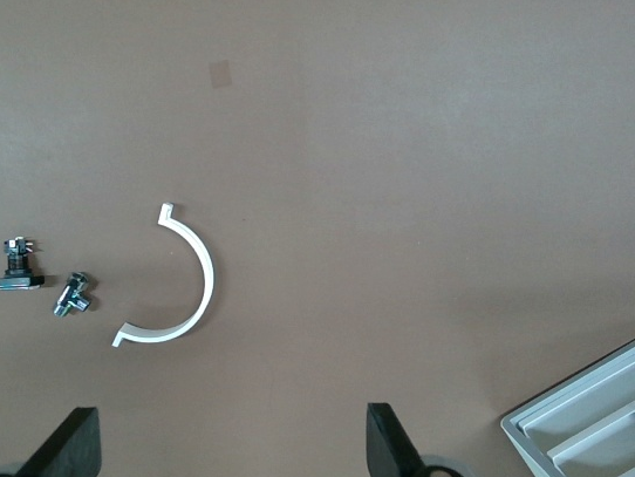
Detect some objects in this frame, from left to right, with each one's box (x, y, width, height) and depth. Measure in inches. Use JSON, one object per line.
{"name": "small metal connector", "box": [53, 272, 37, 44], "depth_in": 22.6}
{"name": "white curved plastic part", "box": [112, 203, 102, 144], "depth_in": 22.9}

